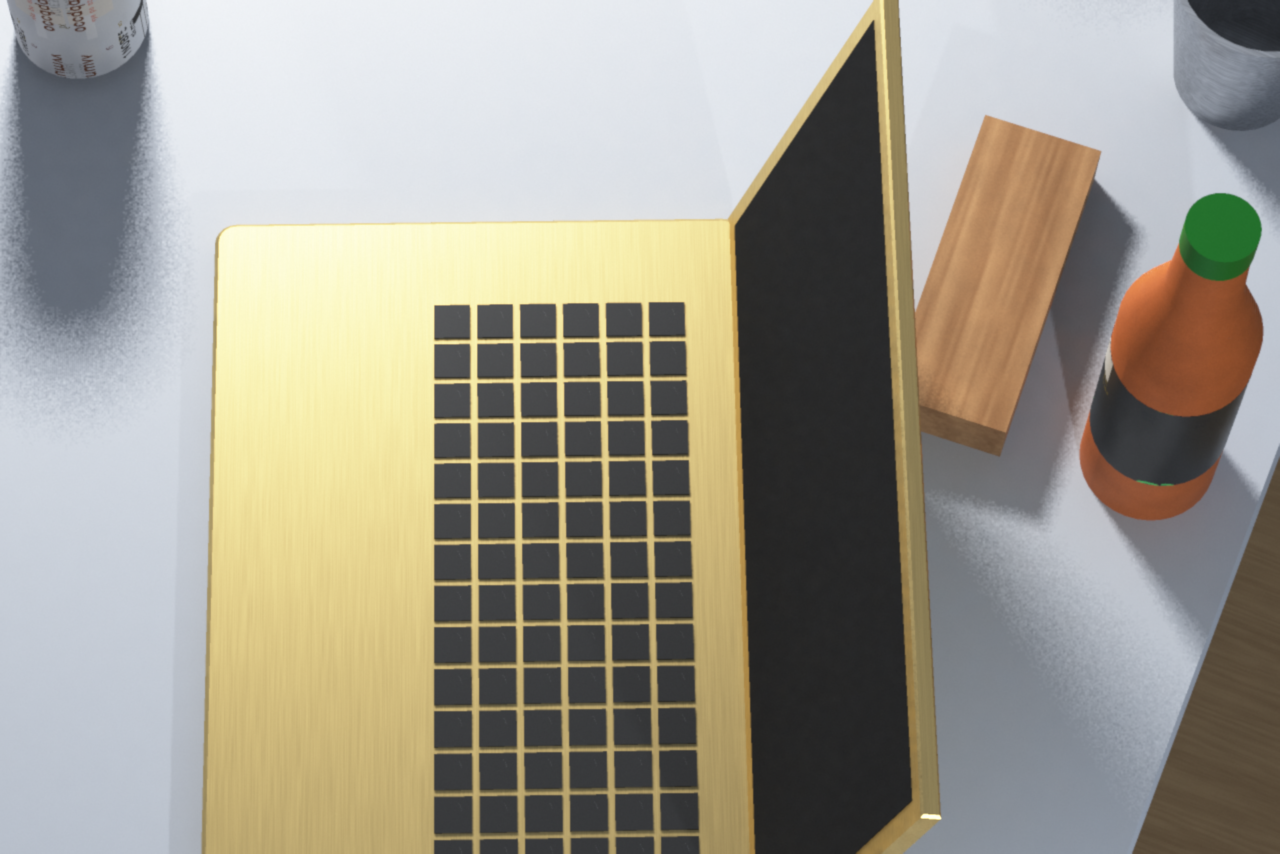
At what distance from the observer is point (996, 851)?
5.680 feet

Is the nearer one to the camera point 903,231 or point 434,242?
point 903,231

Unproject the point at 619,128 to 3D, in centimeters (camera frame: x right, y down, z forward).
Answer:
(-0.9, -13.6, 186.4)

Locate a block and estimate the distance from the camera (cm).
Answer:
[997,279], 180.6 cm

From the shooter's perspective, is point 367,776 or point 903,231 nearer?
point 903,231

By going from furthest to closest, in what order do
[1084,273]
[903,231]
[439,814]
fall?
[1084,273]
[439,814]
[903,231]

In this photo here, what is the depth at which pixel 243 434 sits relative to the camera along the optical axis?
1789 millimetres

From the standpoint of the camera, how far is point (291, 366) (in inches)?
70.94

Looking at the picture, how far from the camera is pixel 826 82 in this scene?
170.7cm

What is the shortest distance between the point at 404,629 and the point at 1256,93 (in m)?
0.447

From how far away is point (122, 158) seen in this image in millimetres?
1854

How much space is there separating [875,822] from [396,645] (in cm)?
27.9

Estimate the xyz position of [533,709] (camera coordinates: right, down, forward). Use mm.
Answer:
(-45, 120, 1741)

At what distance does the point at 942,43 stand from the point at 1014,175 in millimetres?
90

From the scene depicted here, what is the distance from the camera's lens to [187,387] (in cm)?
181.0

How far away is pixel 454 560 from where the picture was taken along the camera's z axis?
5.794 ft

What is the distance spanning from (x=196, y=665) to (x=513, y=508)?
0.499ft

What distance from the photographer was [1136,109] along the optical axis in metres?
1.871
